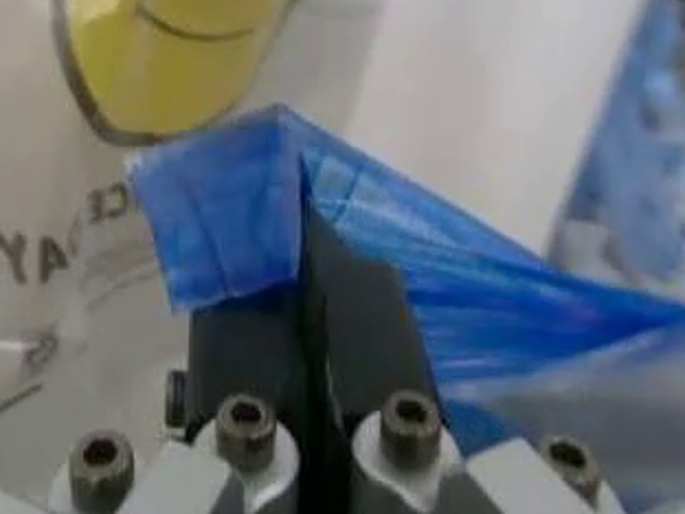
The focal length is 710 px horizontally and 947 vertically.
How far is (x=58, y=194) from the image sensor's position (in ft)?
0.89

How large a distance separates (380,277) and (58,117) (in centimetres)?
18.4

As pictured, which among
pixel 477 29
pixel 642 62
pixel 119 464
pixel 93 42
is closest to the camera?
pixel 119 464

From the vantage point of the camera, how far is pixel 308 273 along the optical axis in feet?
0.39

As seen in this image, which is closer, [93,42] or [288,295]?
[288,295]

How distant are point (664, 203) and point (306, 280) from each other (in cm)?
88.4

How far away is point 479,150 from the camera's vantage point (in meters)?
0.59

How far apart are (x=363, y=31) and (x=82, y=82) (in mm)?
201

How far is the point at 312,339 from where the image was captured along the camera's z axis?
4.34 inches

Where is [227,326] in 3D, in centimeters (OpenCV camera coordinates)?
(-1.8, 0.8, 10.9)

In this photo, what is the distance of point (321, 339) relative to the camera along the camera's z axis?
107 millimetres

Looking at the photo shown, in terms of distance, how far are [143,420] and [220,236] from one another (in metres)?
0.31

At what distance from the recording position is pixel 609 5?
2.129ft

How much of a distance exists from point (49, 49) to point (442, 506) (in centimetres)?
21.5

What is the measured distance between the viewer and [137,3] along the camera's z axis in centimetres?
25.7

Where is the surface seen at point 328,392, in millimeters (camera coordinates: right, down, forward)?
(-2, 14, 98)

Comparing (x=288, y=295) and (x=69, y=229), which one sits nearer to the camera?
(x=288, y=295)

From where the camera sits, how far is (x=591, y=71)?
0.68 metres

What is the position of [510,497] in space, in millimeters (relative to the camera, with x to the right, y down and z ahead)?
(16, 18, 76)

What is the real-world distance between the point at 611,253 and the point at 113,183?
0.71 metres

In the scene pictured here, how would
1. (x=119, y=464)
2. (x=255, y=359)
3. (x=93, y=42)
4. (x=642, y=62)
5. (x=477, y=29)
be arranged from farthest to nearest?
(x=642, y=62) → (x=477, y=29) → (x=93, y=42) → (x=255, y=359) → (x=119, y=464)

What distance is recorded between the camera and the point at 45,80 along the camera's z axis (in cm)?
25.0
